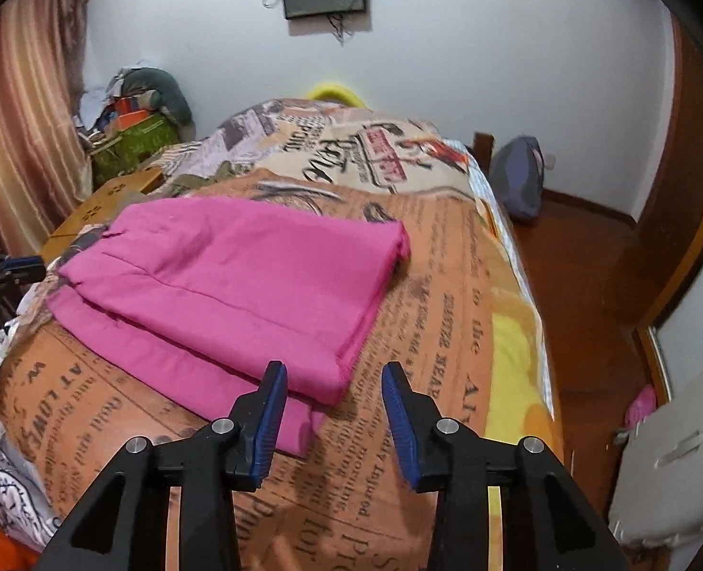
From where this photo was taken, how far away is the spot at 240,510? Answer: 11.2 cm
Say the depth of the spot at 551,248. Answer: 118.7 cm
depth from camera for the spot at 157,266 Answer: 22.2 cm
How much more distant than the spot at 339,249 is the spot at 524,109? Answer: 90.5 cm
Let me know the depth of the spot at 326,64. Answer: 120.1 cm
